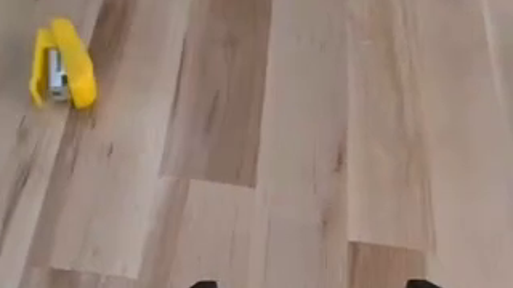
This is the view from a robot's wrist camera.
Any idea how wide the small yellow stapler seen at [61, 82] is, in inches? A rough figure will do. 1
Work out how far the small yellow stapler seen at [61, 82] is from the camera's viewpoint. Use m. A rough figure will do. 0.23
